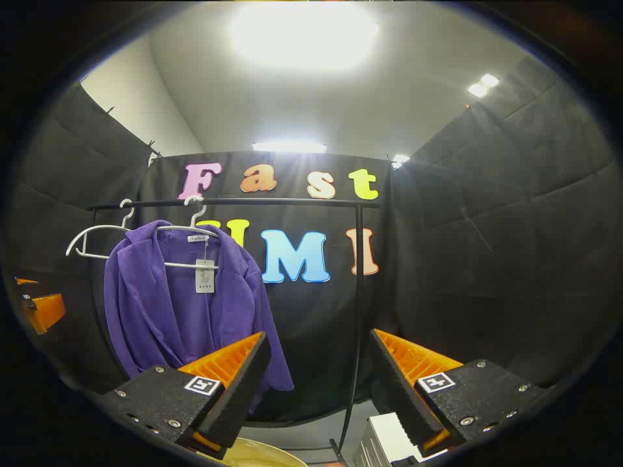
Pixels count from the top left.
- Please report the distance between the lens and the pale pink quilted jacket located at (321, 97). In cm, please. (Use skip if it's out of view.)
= skip
